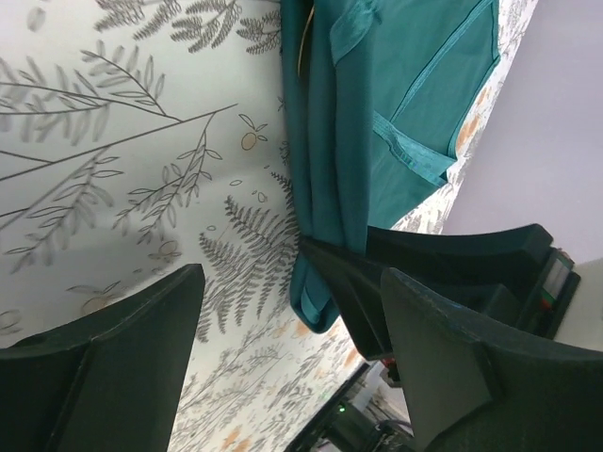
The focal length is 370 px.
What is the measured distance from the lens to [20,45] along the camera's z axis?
85 millimetres

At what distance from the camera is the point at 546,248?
0.523 feet

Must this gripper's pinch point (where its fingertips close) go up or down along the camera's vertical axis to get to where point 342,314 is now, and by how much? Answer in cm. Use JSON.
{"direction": "down", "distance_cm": 3.3}

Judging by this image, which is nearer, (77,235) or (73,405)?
(73,405)

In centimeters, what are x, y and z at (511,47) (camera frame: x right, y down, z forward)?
(25.5, -21.4, 42.9)

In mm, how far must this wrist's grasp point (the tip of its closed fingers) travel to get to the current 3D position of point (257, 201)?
48

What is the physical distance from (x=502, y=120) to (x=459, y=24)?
32.7 cm

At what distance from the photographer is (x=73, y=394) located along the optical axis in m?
0.064

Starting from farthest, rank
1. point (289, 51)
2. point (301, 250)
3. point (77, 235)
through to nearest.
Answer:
point (301, 250), point (289, 51), point (77, 235)

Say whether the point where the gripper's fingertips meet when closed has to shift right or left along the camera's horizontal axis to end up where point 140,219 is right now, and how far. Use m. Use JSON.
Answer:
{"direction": "left", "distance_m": 0.054}

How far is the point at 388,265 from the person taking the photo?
0.212 meters

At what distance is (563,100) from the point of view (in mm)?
482

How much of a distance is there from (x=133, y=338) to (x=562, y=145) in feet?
1.947

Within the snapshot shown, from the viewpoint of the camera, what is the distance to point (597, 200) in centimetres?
49.4

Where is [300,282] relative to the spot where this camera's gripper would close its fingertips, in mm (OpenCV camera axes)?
(5, 16, 86)

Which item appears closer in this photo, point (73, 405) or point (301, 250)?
point (73, 405)

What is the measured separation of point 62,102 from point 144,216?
47 mm

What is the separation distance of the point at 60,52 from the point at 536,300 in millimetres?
179

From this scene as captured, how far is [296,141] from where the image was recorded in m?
0.171

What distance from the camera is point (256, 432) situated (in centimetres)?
33.4

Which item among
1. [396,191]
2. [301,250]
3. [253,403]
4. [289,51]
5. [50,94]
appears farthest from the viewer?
[396,191]

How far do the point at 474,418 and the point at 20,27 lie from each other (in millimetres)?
130

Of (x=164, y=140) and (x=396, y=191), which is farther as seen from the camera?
(x=396, y=191)

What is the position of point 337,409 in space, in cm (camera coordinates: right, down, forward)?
(6.4, 26.3, 53.9)

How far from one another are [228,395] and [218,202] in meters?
0.158

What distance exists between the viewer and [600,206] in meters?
0.494

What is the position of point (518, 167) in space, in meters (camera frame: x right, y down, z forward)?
(0.329, -0.091, 0.536)
